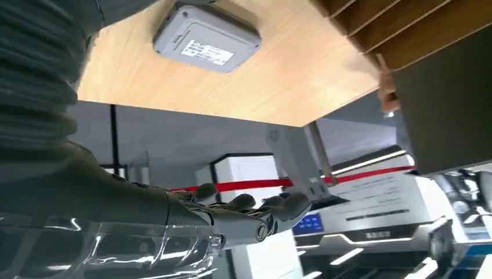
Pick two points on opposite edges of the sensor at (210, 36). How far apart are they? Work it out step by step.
Physical size ≈ 12.3 cm
Edges: (162, 23), (256, 50)
Size in pixels = √((256 - 162)² + (50 - 23)²) = 98 px
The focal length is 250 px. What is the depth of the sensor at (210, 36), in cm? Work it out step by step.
Depth = focal length · physical size / size in pixels = 250 · 12.3 / 98 = 31.4 cm
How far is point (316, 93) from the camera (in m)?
0.60
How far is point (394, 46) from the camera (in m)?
0.22
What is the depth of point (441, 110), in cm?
26.8
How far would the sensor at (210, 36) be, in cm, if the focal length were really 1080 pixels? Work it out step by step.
Depth = focal length · physical size / size in pixels = 1080 · 12.3 / 98 = 135.6 cm
